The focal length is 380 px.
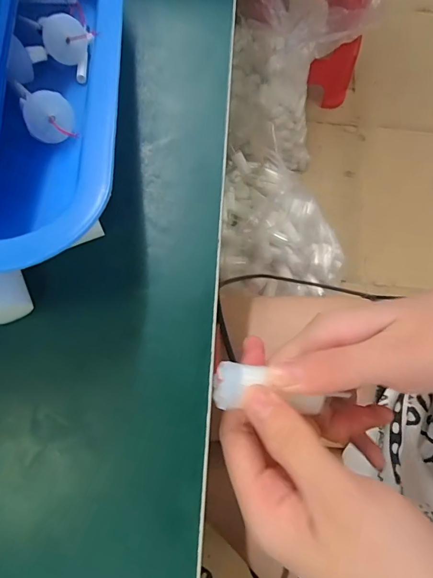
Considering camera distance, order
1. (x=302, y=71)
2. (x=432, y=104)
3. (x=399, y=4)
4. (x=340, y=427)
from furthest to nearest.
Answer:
(x=432, y=104), (x=399, y=4), (x=302, y=71), (x=340, y=427)

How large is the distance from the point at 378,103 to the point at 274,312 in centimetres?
110.0

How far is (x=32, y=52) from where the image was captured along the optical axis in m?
0.188

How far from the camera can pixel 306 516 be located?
0.474 feet

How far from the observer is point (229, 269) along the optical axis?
0.593m

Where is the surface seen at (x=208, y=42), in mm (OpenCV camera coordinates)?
(-5, -150, 232)

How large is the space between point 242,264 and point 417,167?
0.799 meters

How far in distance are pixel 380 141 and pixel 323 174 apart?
0.752 ft

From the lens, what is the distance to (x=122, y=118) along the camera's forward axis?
0.681 feet

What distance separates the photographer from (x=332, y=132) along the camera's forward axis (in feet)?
3.649

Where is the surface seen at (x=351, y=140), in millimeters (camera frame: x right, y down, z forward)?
(390, -430, 1103)

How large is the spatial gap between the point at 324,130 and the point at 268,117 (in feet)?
1.023

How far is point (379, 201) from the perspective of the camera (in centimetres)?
104.2

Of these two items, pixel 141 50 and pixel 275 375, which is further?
pixel 141 50

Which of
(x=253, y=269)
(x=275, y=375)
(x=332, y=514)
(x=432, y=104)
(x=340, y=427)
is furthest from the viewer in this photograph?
(x=432, y=104)

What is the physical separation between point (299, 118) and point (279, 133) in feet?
0.255

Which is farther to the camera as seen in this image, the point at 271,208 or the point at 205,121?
the point at 271,208

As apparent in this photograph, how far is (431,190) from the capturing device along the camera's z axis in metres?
1.061

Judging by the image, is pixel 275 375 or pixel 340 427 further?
pixel 340 427

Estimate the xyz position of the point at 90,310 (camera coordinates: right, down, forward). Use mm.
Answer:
(-62, 11, 189)

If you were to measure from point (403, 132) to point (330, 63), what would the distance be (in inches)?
11.81

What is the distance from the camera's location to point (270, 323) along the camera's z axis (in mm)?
333

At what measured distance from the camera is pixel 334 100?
3.758 ft
